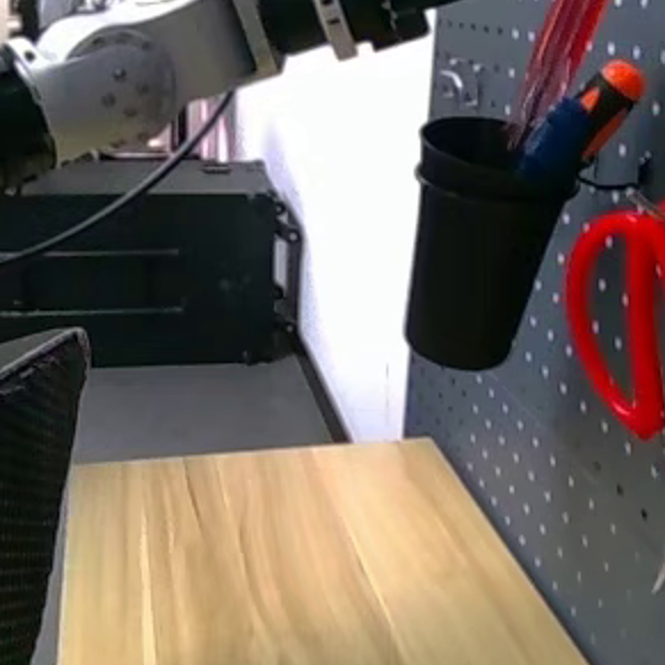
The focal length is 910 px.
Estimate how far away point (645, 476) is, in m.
0.445
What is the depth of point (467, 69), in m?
0.639
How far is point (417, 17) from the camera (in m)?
0.398
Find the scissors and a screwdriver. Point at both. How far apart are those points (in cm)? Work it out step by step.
Scissors: pixel (647, 229), depth ≈ 31.5 cm
Screwdriver: pixel (581, 124), depth ≈ 39.3 cm
Difference across the image ≈ 5.1 cm
Depth difference = 39.3 − 31.5 = 7.8 cm
Distance = √(difference across the image² + depth difference²) = √(5.1² + 7.8²) = 9.3 cm
